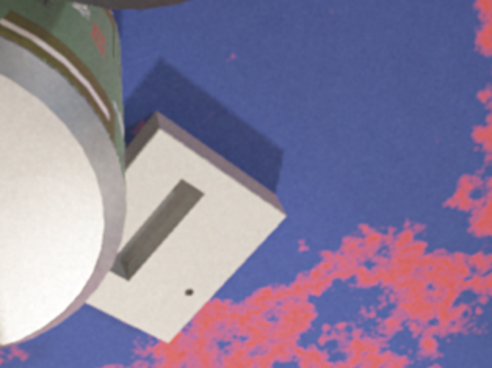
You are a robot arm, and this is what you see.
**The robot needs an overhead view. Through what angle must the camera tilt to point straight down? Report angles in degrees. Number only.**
31

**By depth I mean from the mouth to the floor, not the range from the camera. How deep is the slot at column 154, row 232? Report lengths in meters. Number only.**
0.013

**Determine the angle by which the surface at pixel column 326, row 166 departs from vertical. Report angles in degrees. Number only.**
90

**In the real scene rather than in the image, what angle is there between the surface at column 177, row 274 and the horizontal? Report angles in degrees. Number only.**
0

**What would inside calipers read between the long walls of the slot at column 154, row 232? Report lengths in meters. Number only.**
0.012

